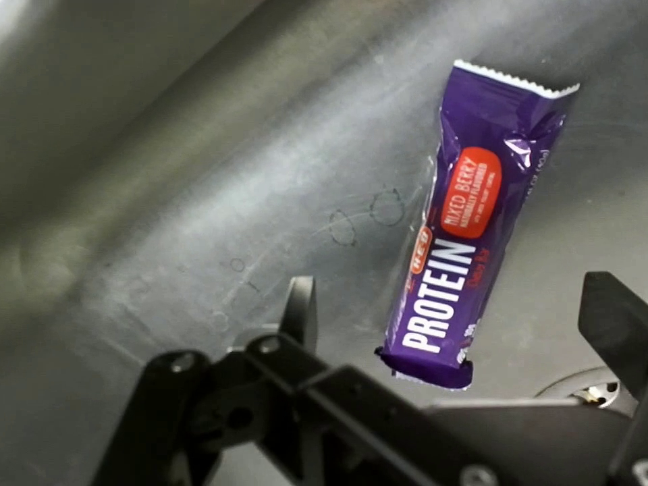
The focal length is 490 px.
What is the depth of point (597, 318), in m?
0.147
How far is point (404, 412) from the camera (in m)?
0.084
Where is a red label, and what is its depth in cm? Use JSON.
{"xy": [475, 184], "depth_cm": 19.3}
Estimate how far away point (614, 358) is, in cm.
13.9
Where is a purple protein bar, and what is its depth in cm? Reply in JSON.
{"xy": [502, 112], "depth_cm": 18.2}
